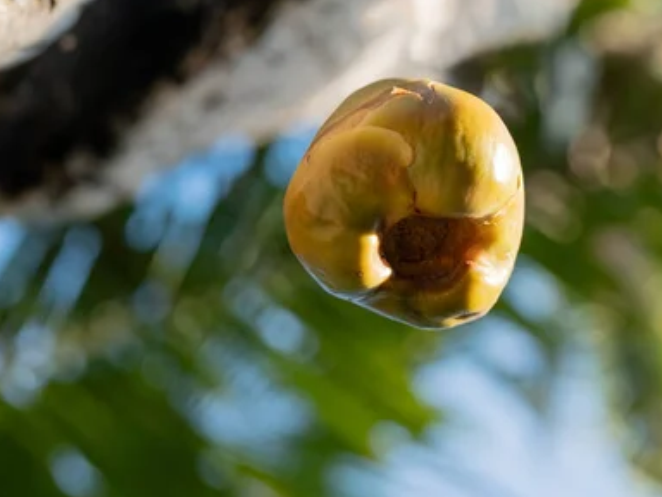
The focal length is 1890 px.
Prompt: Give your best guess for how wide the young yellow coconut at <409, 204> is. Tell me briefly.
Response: Roughly 0.16 m.

